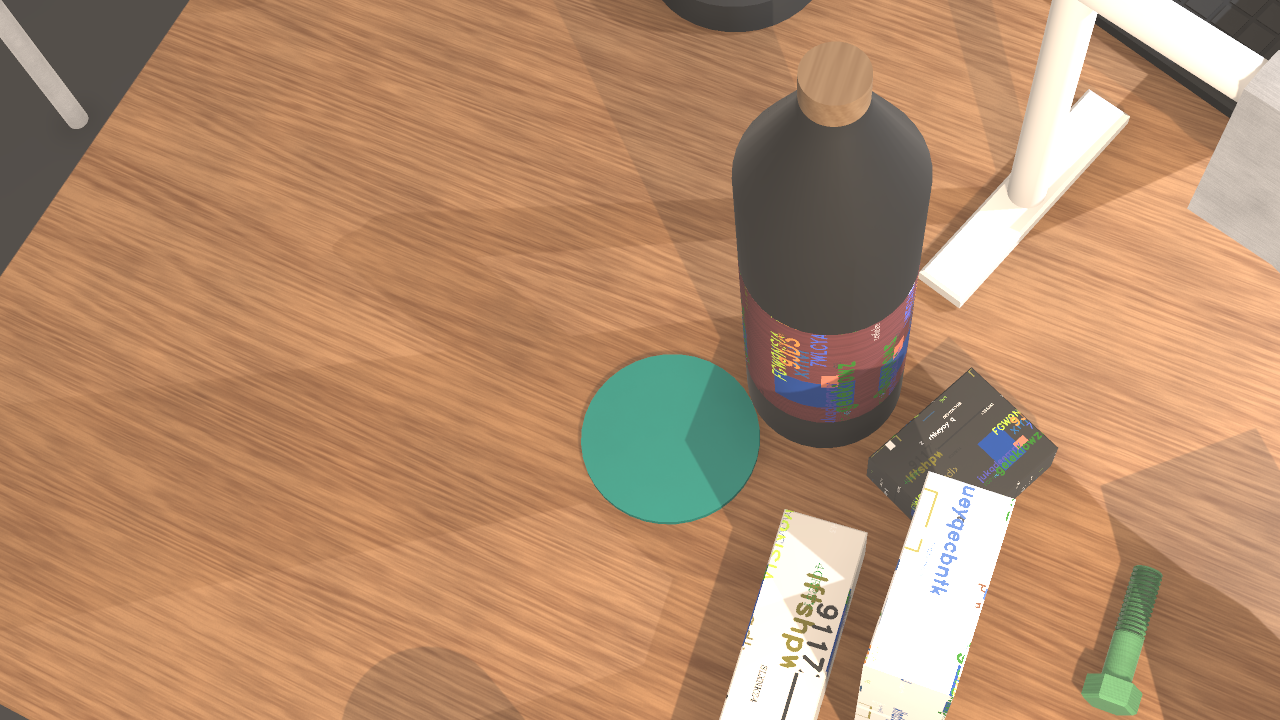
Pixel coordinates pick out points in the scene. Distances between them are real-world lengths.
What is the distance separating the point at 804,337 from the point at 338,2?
1.493ft

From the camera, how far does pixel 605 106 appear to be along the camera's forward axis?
1.02 m

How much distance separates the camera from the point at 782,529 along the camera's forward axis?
2.806ft

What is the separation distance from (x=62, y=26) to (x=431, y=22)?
1368mm

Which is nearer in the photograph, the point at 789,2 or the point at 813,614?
the point at 813,614

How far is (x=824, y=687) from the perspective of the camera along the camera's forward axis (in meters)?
0.84

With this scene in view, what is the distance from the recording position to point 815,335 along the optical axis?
0.78 m

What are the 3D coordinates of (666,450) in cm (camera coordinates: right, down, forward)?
(1.5, 5.1, 91.8)

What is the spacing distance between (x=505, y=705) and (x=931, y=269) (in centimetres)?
34.3

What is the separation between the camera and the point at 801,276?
72.1 cm

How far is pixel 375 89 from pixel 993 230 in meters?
0.40

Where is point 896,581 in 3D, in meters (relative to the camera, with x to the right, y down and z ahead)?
(0.110, 0.095, 0.701)

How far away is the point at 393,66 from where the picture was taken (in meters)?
1.04

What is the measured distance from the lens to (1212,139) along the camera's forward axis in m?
0.97

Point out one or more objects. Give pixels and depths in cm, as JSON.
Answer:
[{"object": "bolt", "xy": [1125, 648], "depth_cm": 83.6}, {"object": "box", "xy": [933, 602], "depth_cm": 69.6}]

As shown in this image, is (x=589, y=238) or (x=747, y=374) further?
(x=589, y=238)

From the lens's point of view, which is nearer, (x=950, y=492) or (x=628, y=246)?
(x=950, y=492)

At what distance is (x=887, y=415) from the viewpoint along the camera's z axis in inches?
35.88
